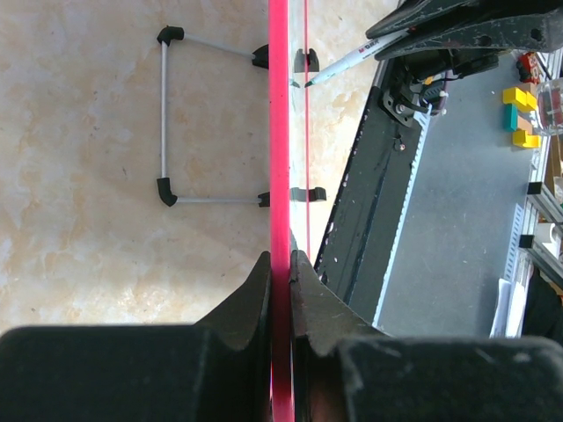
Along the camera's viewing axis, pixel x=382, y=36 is 26.4 centimetres out.
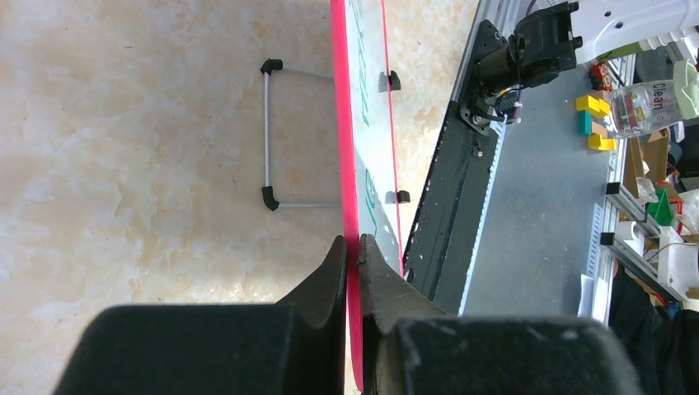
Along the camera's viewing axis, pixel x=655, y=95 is 75.2 centimetres out.
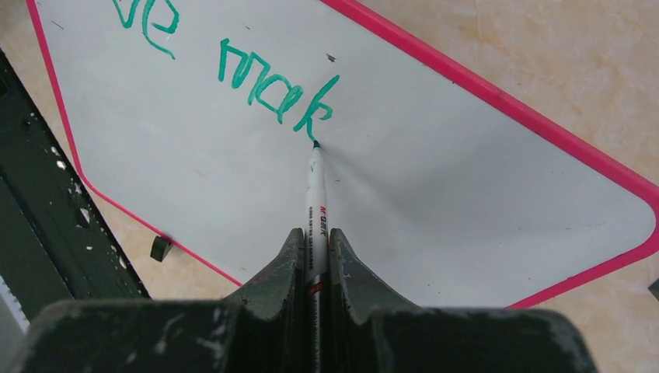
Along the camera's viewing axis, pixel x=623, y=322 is 35.5 centimetres out.
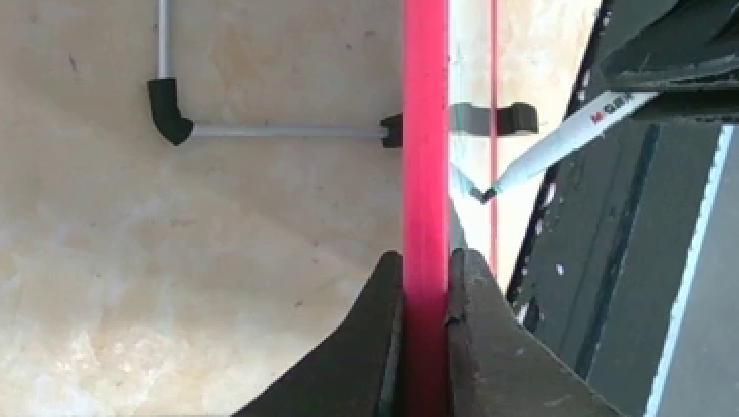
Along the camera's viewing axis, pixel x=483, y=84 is 42.4 centimetres out.
